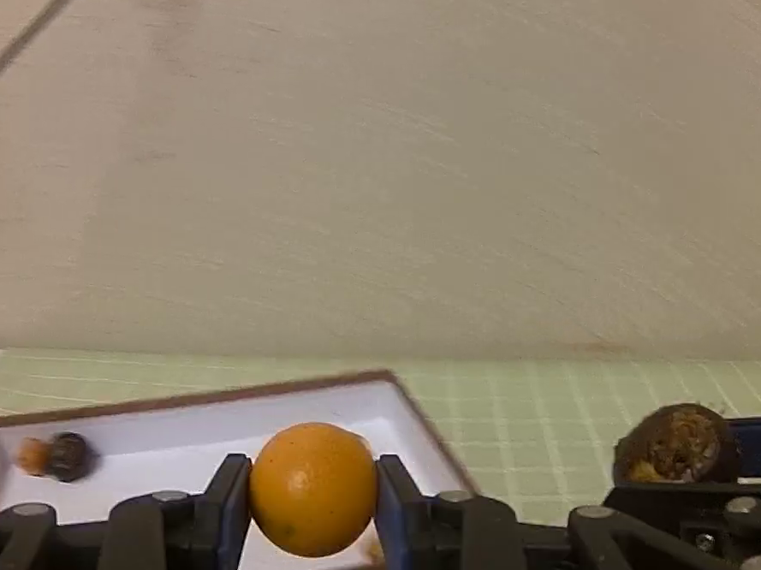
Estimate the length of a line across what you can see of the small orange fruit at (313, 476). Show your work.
True size ≈ 3.1 cm
Edge pixels: (313, 422), (313, 557)
Size in pixels = 557 - 422 = 135 px
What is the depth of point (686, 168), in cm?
53.0
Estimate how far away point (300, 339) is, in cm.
65.2
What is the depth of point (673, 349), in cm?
59.5
